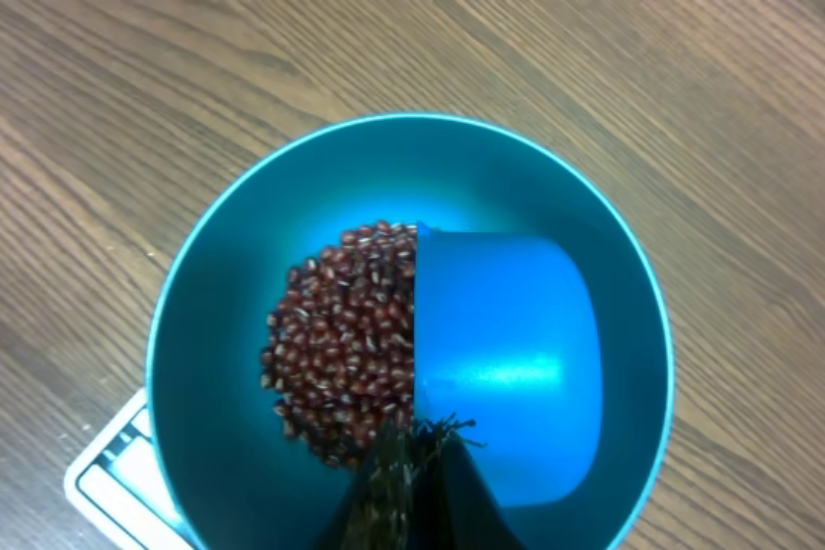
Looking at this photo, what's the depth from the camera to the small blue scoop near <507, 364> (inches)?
Approx. 4.5 inches.
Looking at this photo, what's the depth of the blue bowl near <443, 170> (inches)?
Approx. 7.4 inches.
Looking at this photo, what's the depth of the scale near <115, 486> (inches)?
Approx. 8.6 inches.
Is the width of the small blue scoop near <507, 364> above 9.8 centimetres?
No.
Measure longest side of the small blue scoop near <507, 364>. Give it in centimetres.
Approx. 6.9 centimetres.
